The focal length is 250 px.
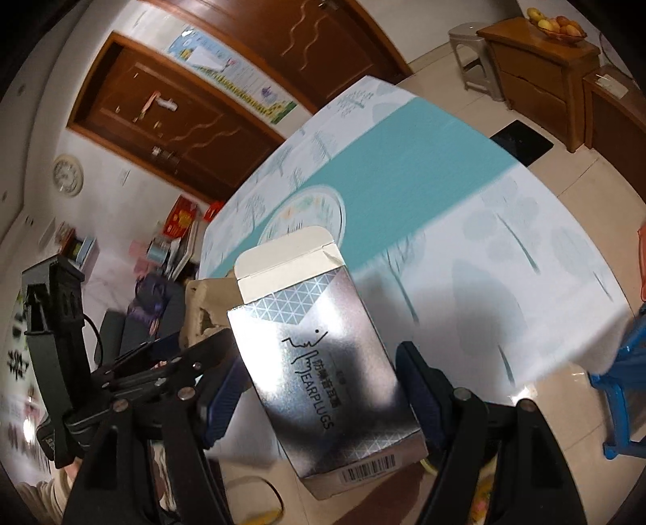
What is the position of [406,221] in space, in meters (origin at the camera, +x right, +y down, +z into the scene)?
(0.087, -0.059, 0.245)

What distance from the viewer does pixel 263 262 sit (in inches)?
4.77

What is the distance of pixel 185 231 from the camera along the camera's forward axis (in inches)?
74.54

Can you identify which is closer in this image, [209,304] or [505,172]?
[209,304]

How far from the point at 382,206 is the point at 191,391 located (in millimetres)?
263

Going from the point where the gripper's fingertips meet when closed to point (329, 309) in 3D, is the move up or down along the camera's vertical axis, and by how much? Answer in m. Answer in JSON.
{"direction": "up", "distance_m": 0.023}

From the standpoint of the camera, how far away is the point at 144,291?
1616 mm

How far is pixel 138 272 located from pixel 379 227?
2.75m

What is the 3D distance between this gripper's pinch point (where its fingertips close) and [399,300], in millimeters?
116

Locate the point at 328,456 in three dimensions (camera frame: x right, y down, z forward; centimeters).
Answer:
(0.2, 7.3, 8.2)

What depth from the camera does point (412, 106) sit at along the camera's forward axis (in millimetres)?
300

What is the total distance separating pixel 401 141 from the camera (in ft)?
0.95

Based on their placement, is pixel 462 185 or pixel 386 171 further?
pixel 386 171

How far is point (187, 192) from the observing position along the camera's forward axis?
1.84 m

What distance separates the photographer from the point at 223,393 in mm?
77

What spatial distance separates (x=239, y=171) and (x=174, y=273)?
107.2 cm

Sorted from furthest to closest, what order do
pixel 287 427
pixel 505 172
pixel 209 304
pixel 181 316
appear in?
pixel 181 316
pixel 505 172
pixel 209 304
pixel 287 427

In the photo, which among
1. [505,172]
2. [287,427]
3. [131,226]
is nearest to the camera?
[287,427]

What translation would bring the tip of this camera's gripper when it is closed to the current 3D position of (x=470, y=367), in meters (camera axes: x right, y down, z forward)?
(0.113, 0.032, 0.028)

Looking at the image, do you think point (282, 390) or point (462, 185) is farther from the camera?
point (462, 185)

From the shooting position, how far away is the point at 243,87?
51.53 inches

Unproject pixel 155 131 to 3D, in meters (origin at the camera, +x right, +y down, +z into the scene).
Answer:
(-1.415, -1.237, 1.451)

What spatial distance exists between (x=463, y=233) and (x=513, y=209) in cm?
5.7

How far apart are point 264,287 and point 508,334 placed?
0.17 m

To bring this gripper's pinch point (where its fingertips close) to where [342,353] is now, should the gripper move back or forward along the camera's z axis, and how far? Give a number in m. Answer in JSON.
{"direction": "back", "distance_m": 0.034}

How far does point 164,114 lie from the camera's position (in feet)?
4.53

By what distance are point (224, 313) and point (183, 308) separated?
6.042 ft
